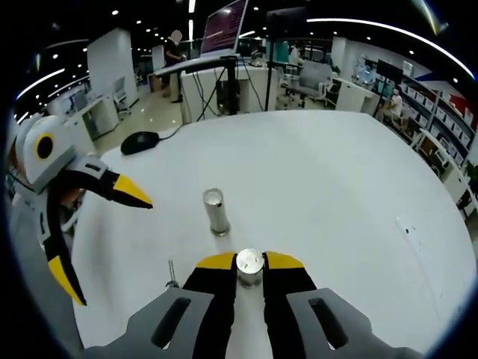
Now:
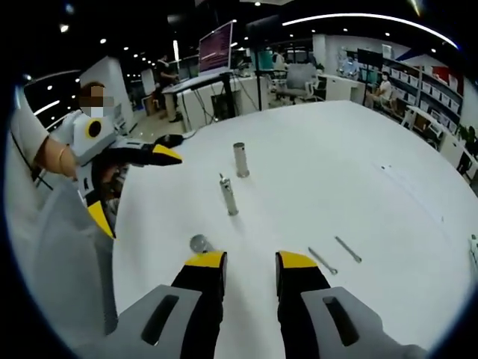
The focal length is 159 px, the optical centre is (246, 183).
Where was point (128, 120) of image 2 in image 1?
[129, 95]
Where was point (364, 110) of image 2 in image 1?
[384, 130]
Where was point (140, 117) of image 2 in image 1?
[144, 93]
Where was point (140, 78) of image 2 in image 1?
[150, 53]
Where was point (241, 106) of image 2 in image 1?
[247, 96]
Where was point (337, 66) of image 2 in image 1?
[354, 72]
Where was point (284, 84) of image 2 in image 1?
[296, 81]
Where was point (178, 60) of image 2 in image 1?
[191, 40]
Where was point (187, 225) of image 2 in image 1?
[138, 293]
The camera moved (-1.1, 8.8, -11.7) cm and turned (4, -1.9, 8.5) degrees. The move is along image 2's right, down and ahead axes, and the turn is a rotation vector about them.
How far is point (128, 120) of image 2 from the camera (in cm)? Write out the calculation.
Same point in image 1: (129, 95)
Lens distortion: too large to triangulate
Estimated depth ≈ 305.7 cm
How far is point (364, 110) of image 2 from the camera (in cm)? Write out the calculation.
Same point in image 1: (384, 130)
Lens distortion: too large to triangulate
Estimated depth ≈ 62.2 cm
